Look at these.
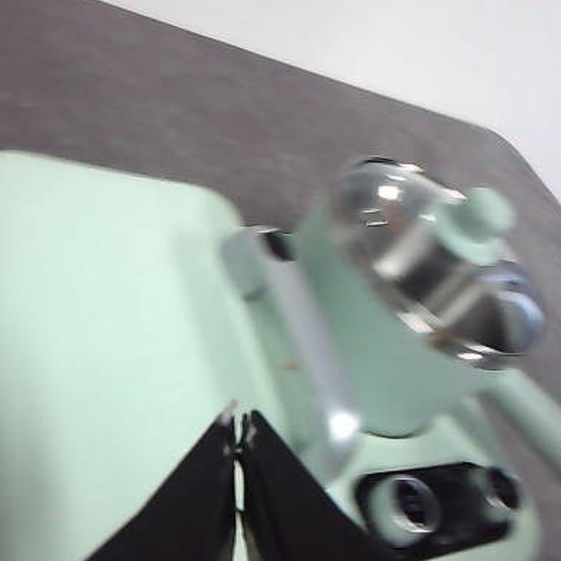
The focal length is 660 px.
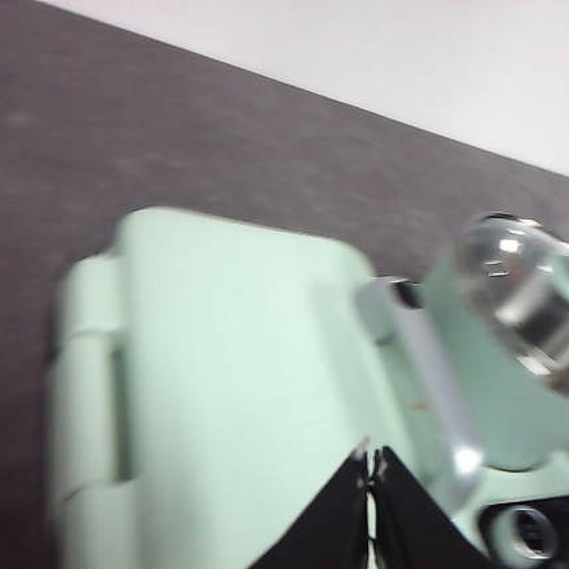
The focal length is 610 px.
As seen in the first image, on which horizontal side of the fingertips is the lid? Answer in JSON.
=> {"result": "right"}
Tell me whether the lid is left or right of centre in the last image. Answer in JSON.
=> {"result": "right"}
